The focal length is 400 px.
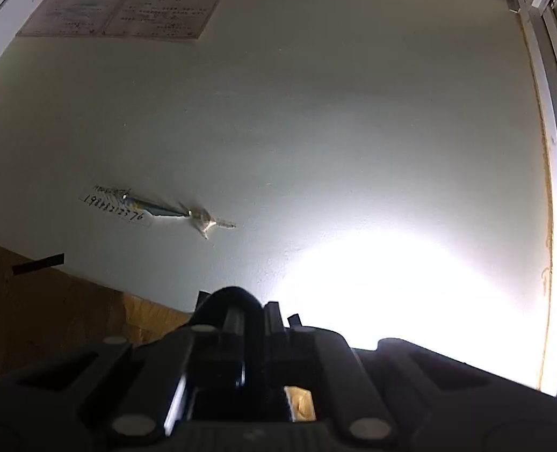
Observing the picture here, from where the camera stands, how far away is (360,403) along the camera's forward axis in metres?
0.064

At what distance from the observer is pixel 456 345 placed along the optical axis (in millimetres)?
555

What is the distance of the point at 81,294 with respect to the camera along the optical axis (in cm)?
58.3

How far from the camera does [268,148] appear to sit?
663mm

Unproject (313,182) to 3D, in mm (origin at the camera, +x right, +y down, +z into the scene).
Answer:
(56, -69, 642)

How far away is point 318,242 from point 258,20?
19.16 inches

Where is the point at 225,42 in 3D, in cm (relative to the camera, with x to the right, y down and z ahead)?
(-10.1, -36.7, 74.3)

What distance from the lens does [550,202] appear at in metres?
0.627

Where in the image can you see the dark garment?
(231, 300)

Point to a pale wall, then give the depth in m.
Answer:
[314,113], 0.686 m

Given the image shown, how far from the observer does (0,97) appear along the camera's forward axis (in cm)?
73.5

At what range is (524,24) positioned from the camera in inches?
31.12

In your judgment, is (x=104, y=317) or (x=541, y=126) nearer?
(x=104, y=317)

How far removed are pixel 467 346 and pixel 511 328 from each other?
0.291 ft

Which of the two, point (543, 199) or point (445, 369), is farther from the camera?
point (543, 199)

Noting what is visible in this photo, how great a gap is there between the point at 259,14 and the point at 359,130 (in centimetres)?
34.6

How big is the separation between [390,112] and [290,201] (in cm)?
25.4

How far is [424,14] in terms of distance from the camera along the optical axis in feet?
2.564
